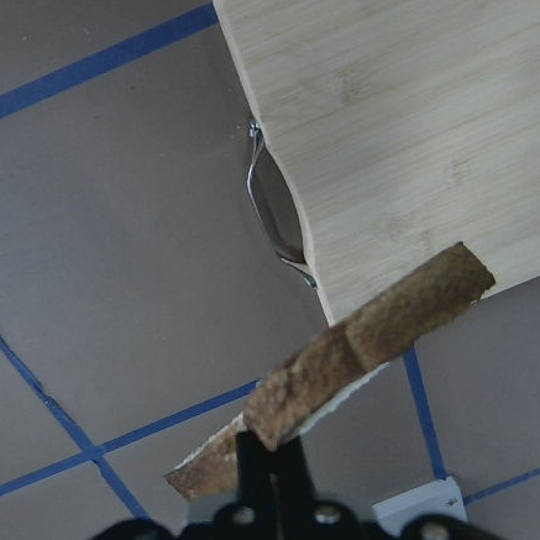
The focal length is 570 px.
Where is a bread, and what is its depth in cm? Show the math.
Location: (300, 391)
Edge pixels: (306, 347), (345, 397)
Apparent size = sqrt((345 - 306)**2 + (397 - 347)**2) = 63 px
True size ~ 1.6 cm
Depth = focal length * true size / apparent size = 570 * 1.6 / 63 = 14.5 cm
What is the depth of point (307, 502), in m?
0.119
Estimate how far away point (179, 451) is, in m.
0.424
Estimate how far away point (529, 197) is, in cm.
34.3
